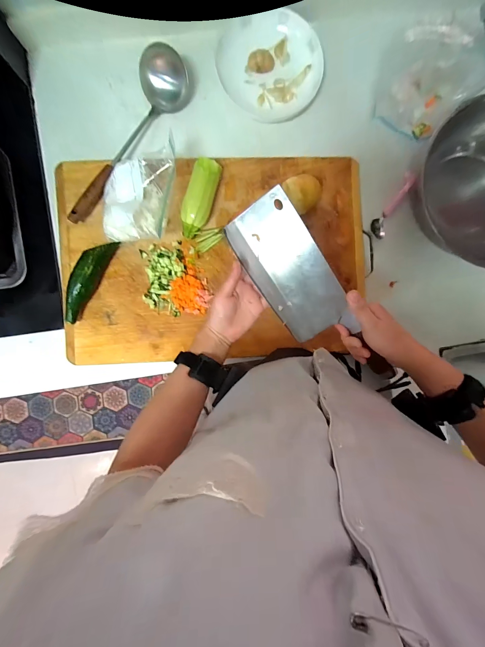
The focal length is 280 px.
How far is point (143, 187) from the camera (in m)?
0.418
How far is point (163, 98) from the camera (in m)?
0.472
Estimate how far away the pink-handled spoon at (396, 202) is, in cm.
54.5
